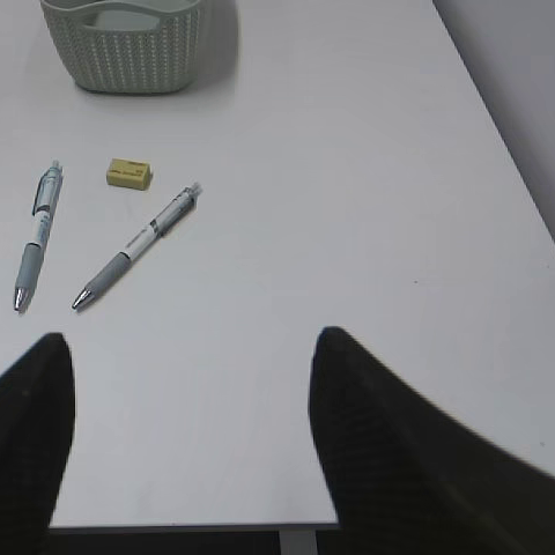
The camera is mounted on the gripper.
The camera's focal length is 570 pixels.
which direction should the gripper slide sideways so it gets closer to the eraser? left
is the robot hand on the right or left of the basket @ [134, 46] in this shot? right
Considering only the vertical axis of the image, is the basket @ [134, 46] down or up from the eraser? up
